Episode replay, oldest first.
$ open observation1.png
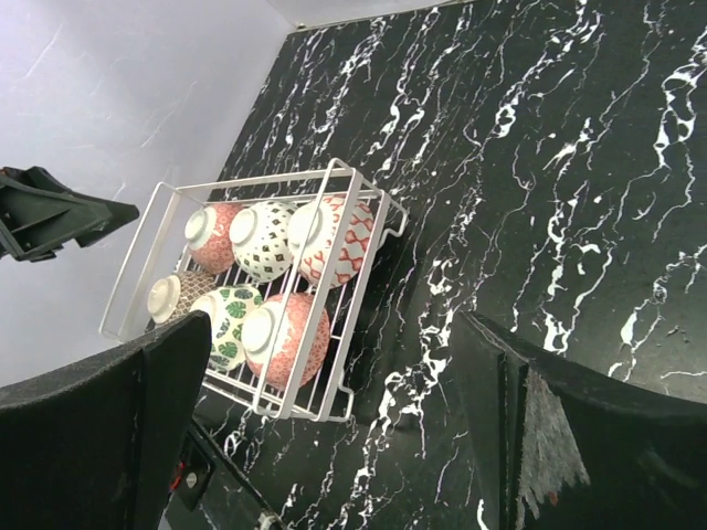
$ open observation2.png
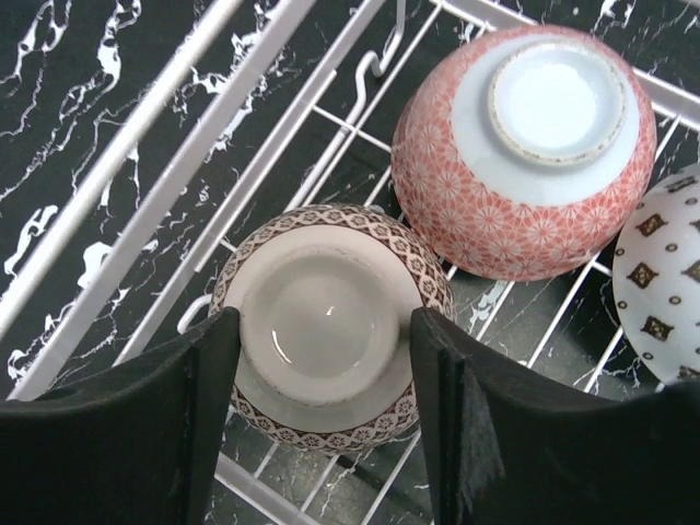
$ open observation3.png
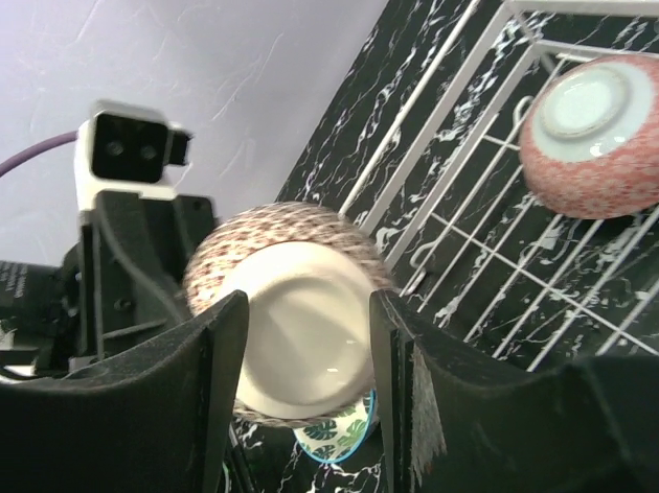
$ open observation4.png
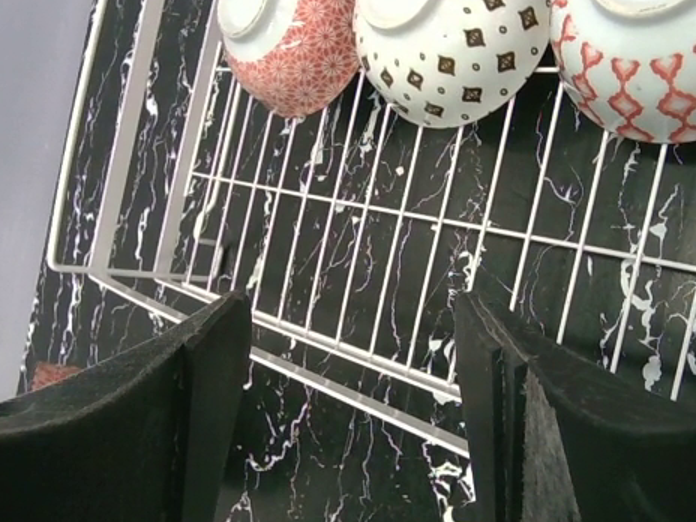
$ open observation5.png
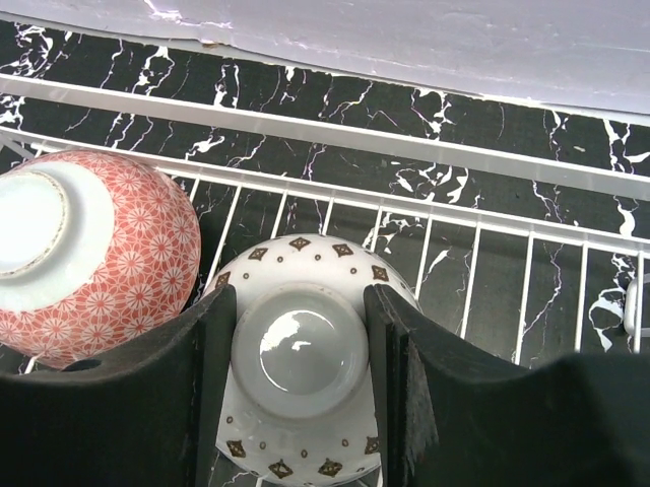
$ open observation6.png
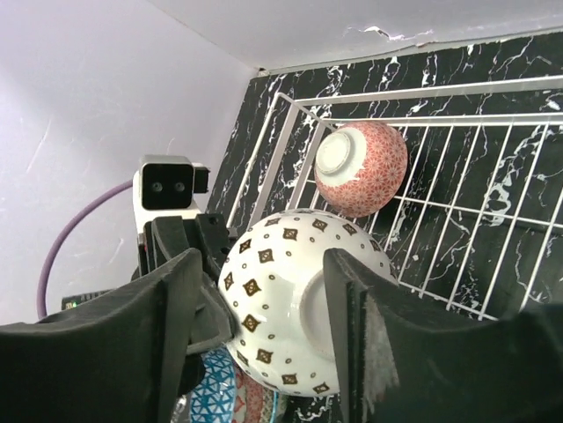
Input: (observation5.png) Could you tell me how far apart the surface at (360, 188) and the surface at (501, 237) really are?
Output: 9.6 centimetres
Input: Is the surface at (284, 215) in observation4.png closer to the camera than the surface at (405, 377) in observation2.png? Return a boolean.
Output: false
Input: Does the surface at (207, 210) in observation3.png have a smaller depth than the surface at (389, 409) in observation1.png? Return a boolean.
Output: true
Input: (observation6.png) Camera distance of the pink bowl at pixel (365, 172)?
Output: 35.8 centimetres
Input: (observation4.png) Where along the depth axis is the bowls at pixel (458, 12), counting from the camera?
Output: 26.8 centimetres
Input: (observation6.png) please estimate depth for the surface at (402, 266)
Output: 39.4 centimetres
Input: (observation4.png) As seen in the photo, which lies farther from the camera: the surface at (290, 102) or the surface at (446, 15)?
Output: the surface at (290, 102)
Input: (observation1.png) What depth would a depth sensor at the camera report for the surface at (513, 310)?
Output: 40.9 centimetres
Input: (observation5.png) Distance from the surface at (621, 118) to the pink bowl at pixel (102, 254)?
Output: 32.7 centimetres
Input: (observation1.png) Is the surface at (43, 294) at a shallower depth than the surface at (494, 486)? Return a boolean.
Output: false
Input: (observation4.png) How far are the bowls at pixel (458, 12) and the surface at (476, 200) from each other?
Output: 12.2 centimetres
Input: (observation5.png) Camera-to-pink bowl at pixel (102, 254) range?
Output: 16.8 centimetres
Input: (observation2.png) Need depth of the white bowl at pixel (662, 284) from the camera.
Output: 17.0 centimetres
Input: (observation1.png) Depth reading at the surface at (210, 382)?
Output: 65.7 centimetres
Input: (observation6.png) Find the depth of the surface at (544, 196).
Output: 30.9 centimetres
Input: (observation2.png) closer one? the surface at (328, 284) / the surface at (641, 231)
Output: the surface at (328, 284)
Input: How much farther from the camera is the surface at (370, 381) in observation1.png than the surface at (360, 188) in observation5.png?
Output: 21.5 centimetres
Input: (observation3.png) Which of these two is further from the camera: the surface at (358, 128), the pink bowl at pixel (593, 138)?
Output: the surface at (358, 128)
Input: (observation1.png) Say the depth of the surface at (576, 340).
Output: 36.7 centimetres
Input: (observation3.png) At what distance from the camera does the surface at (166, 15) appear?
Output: 52.3 centimetres
